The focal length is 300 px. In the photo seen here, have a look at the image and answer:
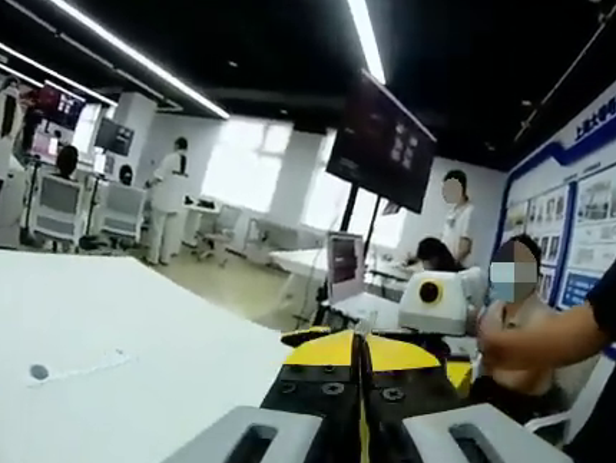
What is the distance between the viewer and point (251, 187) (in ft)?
17.34

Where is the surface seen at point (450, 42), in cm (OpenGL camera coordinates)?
(119.0, 163.0, -203.8)

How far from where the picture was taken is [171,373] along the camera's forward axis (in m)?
0.52

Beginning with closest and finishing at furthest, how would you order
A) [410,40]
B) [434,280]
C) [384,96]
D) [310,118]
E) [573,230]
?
[434,280], [384,96], [573,230], [410,40], [310,118]

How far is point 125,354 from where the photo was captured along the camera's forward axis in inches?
20.13

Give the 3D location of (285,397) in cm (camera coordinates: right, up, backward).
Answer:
(-0.7, -4.4, -7.2)

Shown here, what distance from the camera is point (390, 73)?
2.87 metres

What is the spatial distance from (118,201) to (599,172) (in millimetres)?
4262

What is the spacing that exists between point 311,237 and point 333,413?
486.3cm

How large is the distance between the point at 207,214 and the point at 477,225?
429.1 centimetres

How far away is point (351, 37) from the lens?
8.337ft

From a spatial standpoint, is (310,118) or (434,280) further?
(310,118)

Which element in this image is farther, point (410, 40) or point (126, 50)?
point (126, 50)

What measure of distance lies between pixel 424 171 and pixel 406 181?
14.0cm

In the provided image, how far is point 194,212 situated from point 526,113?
4.88 m

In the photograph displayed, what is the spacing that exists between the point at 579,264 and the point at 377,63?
2349mm

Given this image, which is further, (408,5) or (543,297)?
(543,297)

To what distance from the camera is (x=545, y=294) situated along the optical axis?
197.0 cm

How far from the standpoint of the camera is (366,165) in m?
0.93

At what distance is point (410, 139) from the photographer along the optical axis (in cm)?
105.2

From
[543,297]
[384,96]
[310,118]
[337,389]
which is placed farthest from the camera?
[310,118]

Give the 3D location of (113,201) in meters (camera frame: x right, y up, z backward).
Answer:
(-2.040, 0.231, -2.682)

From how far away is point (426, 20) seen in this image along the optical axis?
1890 mm
